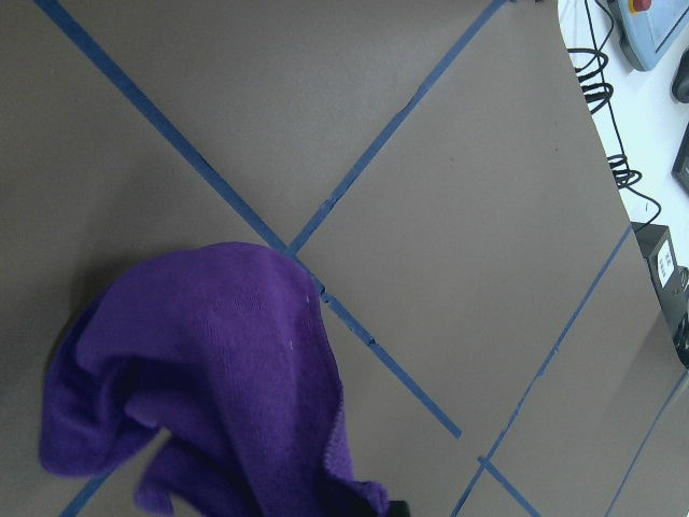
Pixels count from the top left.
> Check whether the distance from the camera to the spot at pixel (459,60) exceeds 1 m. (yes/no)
No.
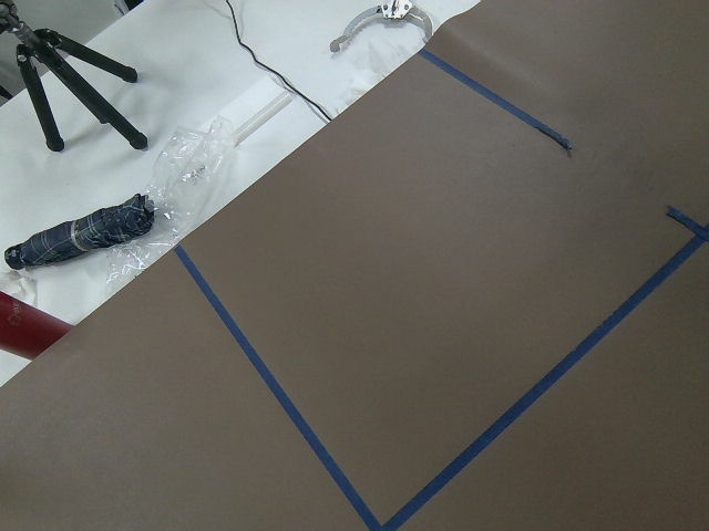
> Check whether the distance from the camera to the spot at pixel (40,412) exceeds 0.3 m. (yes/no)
Yes.
